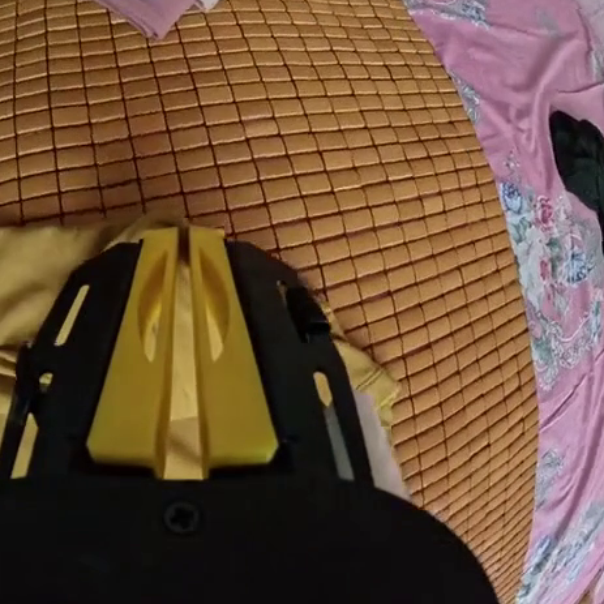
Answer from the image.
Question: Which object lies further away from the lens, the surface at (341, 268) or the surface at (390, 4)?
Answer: Farther: the surface at (390, 4)

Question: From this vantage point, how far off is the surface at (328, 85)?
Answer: Looks like 422 mm.

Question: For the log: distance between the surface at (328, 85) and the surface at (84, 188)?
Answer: Looks like 330 mm.

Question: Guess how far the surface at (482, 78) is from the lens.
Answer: Close to 561 mm.

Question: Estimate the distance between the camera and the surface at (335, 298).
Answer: Roughly 406 mm from the viewpoint.

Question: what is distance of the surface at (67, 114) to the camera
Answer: Looks like 290 mm.

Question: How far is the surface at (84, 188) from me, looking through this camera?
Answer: Roughly 301 mm.

